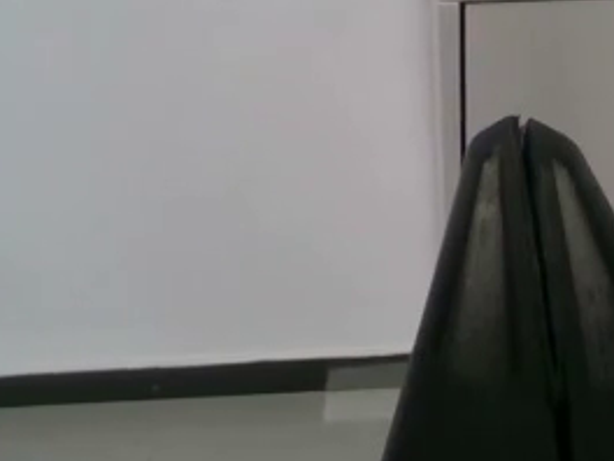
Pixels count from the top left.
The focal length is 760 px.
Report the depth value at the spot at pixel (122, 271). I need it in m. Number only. 0.971
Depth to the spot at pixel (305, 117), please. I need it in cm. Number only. 78.1
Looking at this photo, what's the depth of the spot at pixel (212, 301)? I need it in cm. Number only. 100.9
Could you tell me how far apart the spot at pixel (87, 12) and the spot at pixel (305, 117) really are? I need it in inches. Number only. 8.6
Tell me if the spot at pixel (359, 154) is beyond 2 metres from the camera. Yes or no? No.
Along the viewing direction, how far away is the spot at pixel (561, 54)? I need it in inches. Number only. 14.0
